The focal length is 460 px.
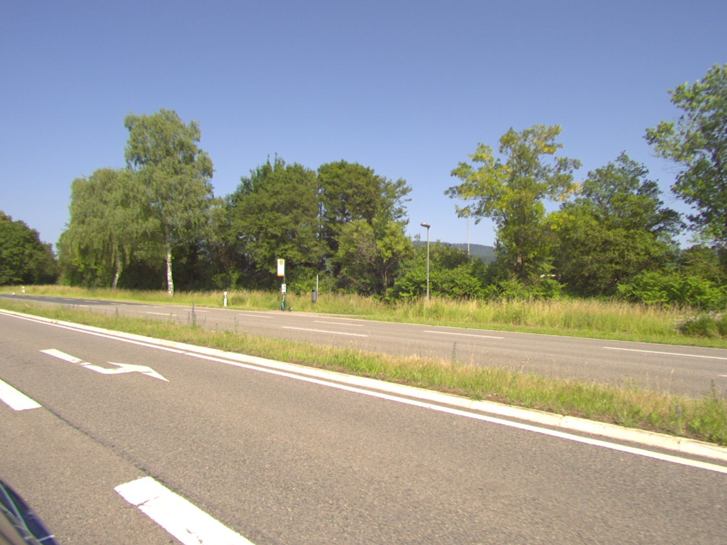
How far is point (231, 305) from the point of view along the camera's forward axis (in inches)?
1350

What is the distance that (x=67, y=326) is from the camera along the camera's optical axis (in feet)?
50.0

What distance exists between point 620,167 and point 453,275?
1300 cm

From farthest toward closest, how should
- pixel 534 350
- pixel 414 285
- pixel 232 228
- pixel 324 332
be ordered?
1. pixel 232 228
2. pixel 414 285
3. pixel 324 332
4. pixel 534 350

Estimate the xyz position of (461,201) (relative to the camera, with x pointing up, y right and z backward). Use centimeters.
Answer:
(465, 661, -3084)

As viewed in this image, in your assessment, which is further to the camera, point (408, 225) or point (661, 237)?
point (408, 225)

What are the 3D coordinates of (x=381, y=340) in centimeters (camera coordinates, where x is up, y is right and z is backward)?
(-196, 54, -1363)

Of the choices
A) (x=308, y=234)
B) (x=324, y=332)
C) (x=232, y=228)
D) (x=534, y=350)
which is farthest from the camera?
(x=232, y=228)

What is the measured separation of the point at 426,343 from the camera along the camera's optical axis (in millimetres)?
13231

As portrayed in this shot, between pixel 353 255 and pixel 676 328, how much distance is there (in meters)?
25.0

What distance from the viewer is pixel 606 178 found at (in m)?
29.8

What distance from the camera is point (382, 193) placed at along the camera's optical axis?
40422 millimetres

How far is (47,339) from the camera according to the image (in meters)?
12.6

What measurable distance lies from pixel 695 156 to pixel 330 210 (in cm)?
2729

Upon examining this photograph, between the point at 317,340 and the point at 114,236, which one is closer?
the point at 317,340

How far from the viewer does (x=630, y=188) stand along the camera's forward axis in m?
28.0

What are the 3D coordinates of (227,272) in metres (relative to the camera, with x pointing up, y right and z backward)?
(-0.05, -15.73, -53.59)

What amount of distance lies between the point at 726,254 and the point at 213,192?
143ft

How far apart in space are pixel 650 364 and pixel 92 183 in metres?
58.2

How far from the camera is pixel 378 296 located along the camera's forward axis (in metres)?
37.5

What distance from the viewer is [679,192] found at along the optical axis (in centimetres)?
2616

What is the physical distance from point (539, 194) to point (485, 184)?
4448 millimetres

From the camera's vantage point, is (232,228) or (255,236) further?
(232,228)
